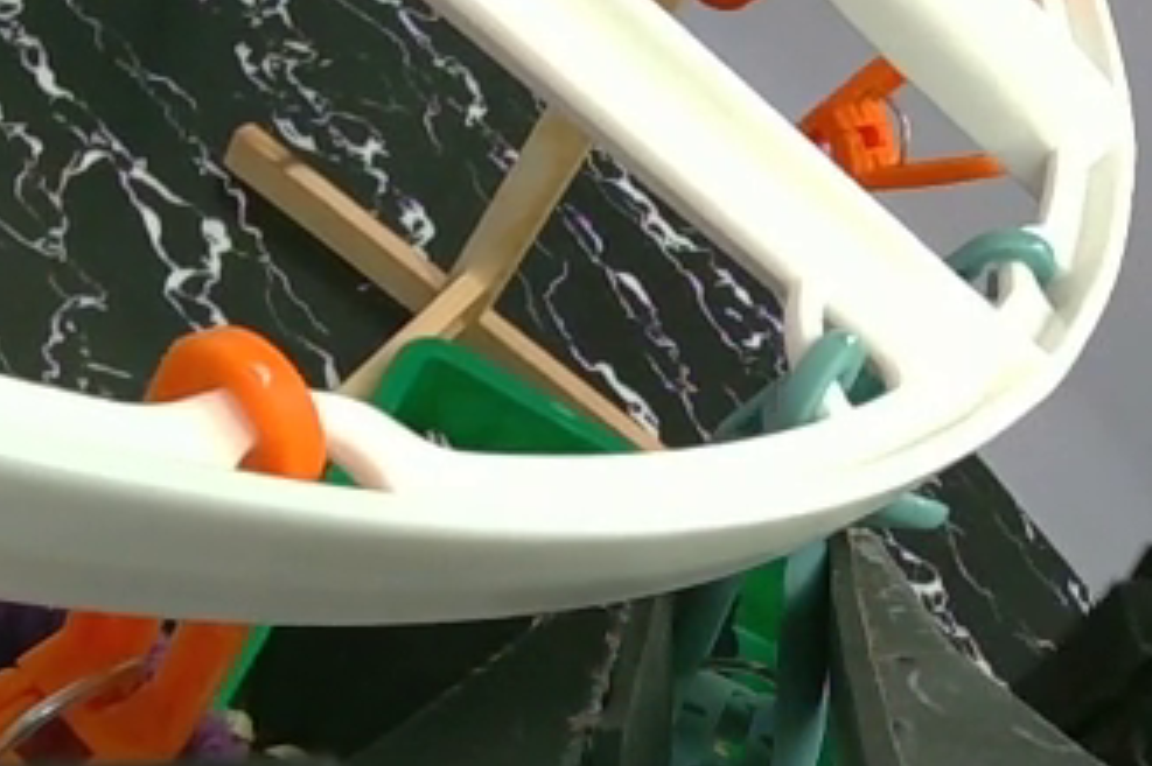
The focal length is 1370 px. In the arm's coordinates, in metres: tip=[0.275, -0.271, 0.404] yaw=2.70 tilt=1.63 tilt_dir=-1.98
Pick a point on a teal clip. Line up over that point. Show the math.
Teal clip: pixel (803, 704)
Where the gripper would land: (761, 563)
Gap right in the picture: about 0.002 m
Gap up in the picture: about -0.019 m
Picture right, in the arm's axes = (cos(yaw), sin(yaw)) = (cos(2.70), sin(2.70)) = (-0.904, 0.427)
Picture up, in the arm's axes = (-sin(yaw), cos(yaw)) = (-0.427, -0.904)
Move = gap right * picture right + gap up * picture up = 0.002 * (-0.904, 0.427) + (-0.019) * (-0.427, -0.904) = (0.006, 0.018) m
Target = tip + move = (0.275, -0.271) + (0.006, 0.018) = (0.281, -0.253) m
Length of the move = sqrt(0.006^2 + 0.018^2) = 0.019 m
Already lined up (within 0.02 m)? 0.019 < 0.02, so yes
